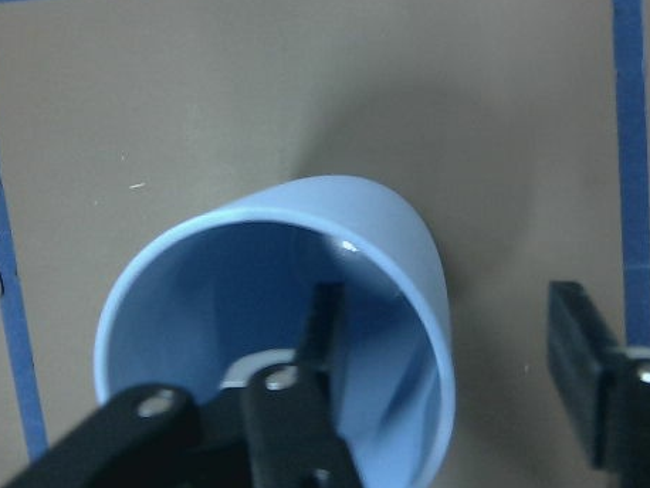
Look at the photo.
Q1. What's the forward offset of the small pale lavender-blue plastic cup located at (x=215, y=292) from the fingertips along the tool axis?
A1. 3 cm

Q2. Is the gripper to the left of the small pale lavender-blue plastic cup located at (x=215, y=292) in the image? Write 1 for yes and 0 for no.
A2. 0

